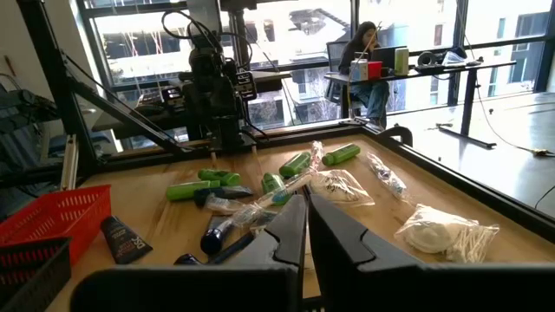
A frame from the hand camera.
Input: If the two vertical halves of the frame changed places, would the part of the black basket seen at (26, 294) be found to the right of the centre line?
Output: yes
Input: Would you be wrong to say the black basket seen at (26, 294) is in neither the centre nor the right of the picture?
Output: no
